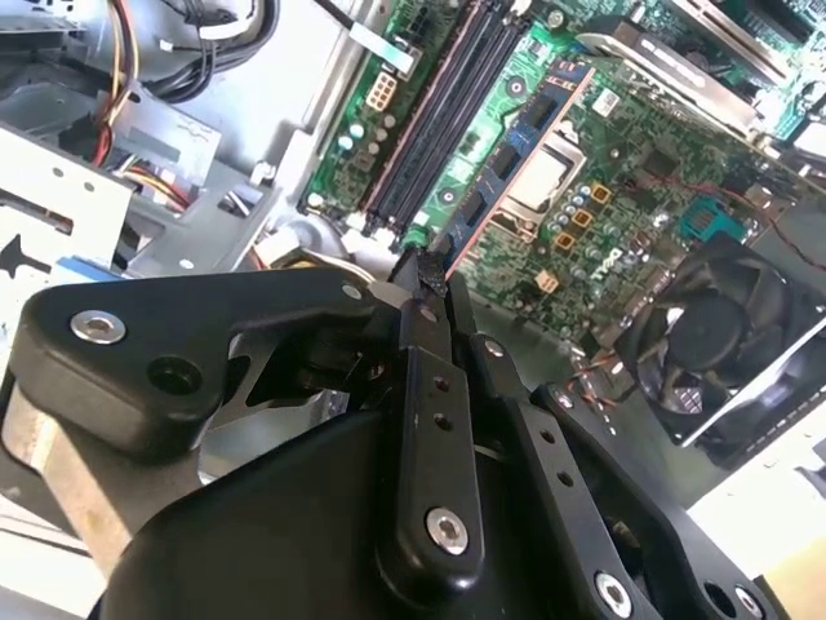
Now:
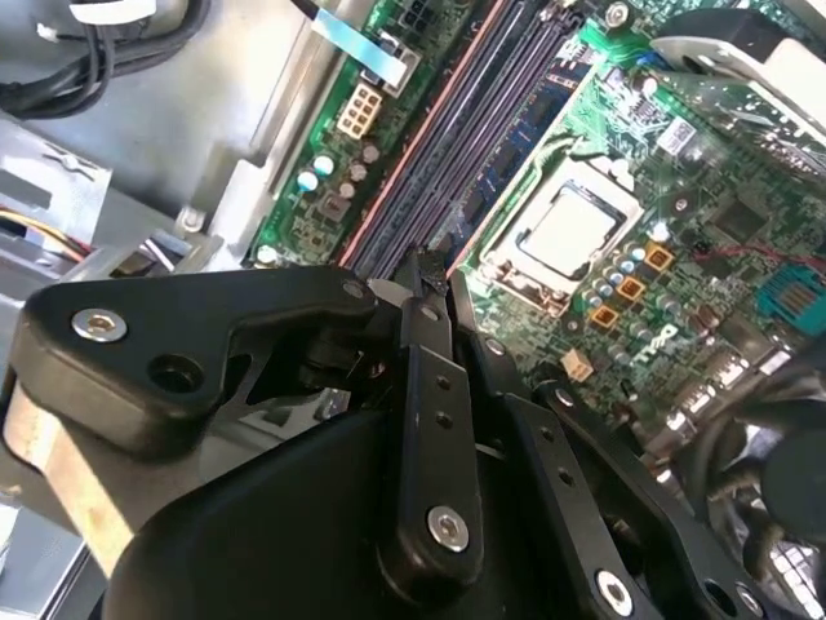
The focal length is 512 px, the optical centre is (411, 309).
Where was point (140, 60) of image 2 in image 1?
[229, 61]
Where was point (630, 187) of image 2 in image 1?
[575, 141]
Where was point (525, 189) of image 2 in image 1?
[500, 145]
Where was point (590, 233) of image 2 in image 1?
[548, 176]
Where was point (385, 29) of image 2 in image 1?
[397, 34]
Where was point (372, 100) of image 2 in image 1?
[390, 83]
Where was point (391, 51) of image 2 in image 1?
[403, 49]
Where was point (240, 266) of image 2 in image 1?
[295, 210]
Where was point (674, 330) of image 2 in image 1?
[619, 252]
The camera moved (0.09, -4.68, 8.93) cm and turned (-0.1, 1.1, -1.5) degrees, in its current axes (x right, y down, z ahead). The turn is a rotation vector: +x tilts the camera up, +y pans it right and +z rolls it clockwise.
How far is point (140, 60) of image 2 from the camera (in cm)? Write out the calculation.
Same point in image 1: (229, 61)
Lens distortion: small
Without the rotation = (229, 61) rotated by (0.1, -1.1, 1.5) degrees = (224, 53)
Shift in x = 224 - 140 = 84 px
Pixels from centre = 224 - 411 = -187 px
Depth = (focal length * move right - pixels from centre * move ahead) / shift = (512 * 0.09 - (-187) * 8.93) / 84 = (46.08 - (-1669.91)) / 84 = 1715.99 / 84 = 20.4 cm
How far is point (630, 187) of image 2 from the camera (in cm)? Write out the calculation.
Same point in image 1: (575, 141)
Lens distortion: small
Without the rotation = (575, 141) rotated by (0.1, -1.1, 1.5) degrees = (569, 145)
Shift in x = 569 - 630 = -61 px
Pixels from centre = 569 - 411 = 158 px
Depth = (focal length * move right - pixels from centre * move ahead) / shift = (512 * 0.09 - 158 * 8.93) / (-61) = (46.08 - 1410.94) / (-61) = -1364.86 / (-61) = 22.4 cm
